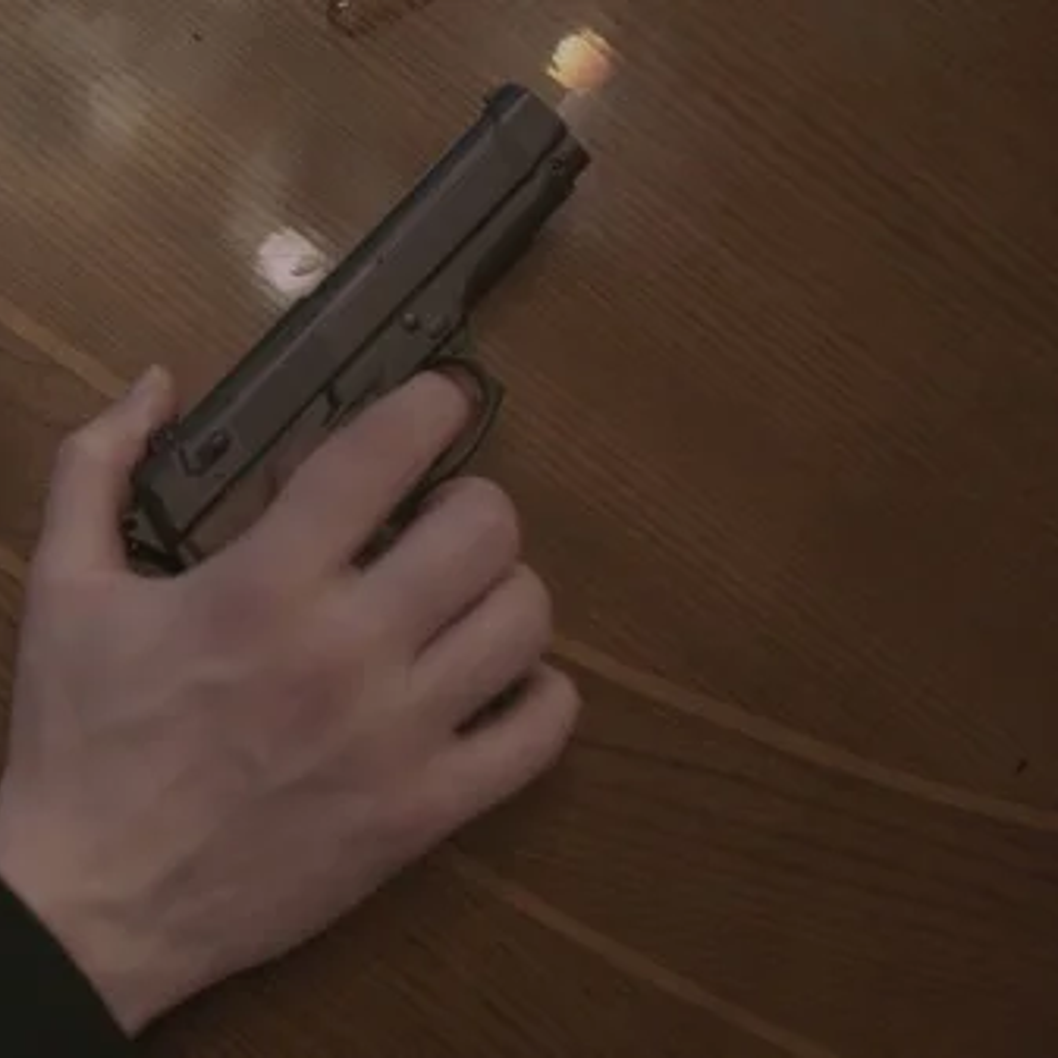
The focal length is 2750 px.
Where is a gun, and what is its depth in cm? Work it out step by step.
Location: (362, 337)
Edge pixels: (142, 569), (563, 124)
Apparent span = √((563 - 142)² + (569 - 124)²) = 613 px
True span ≈ 17.0 cm
Depth = focal length × true span / apparent span = 2750 × 17.0 / 613 = 76.3 cm
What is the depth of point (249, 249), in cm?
78.5
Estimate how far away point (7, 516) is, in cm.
78.1
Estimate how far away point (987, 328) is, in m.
0.789
